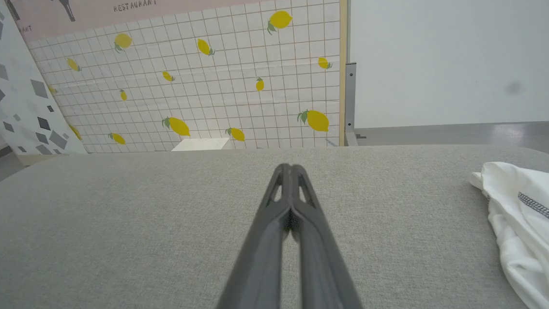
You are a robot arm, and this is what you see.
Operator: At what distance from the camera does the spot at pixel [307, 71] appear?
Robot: 82.1 centimeters.
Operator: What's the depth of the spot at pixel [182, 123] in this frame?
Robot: 103.4 centimeters.
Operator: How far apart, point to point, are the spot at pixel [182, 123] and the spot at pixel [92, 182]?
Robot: 65.0 centimeters.
